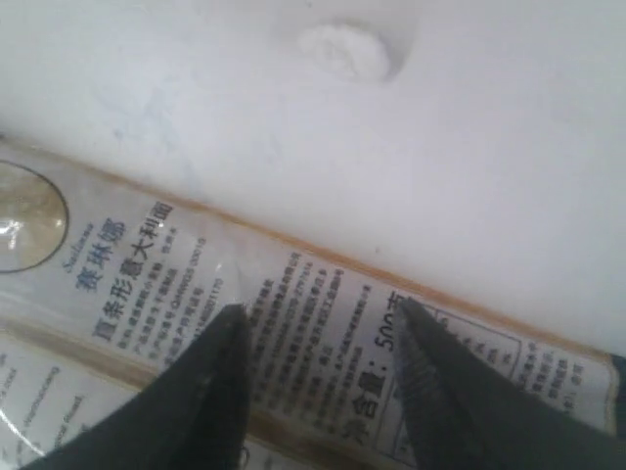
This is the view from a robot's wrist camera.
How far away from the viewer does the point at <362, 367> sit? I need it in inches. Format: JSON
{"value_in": 4.8}
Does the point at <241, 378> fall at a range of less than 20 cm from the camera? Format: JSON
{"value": true}
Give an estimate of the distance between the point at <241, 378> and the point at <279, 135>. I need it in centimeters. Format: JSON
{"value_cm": 7.1}
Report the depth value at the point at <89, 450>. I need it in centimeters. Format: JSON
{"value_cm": 6.4}
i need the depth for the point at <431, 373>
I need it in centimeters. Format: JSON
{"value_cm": 8.7}
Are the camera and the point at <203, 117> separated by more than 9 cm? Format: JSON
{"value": true}
